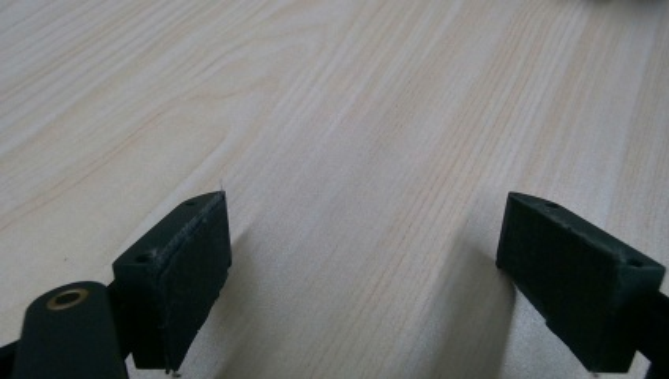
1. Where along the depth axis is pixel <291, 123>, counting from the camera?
Approx. 0.127 meters.
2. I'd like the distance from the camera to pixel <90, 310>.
Approx. 0.056 meters.
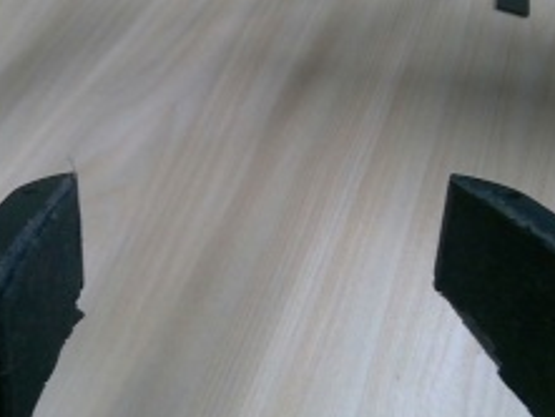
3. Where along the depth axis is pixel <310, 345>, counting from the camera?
Approx. 0.225 meters.
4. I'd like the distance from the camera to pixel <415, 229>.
Approx. 0.263 meters.
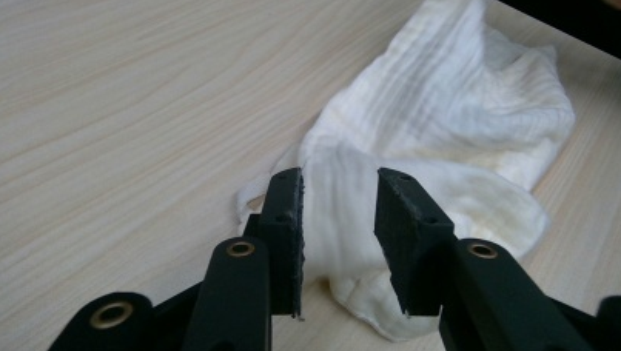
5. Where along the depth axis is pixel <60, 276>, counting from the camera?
Approx. 0.149 meters.
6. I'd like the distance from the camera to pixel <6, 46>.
Approx. 0.225 meters.
